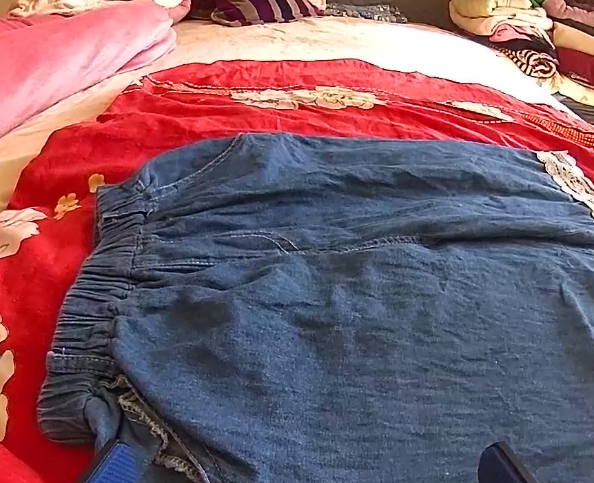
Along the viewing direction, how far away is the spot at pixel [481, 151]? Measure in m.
Around 0.429m.
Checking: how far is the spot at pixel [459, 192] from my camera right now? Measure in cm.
About 34.8cm.
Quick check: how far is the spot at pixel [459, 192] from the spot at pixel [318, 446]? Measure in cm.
Somewhere around 26.0cm.
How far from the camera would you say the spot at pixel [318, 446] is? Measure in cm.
I'd say 16.6cm.
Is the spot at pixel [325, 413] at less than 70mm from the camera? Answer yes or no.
No.
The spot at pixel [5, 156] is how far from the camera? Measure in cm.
Looks like 47.5cm.
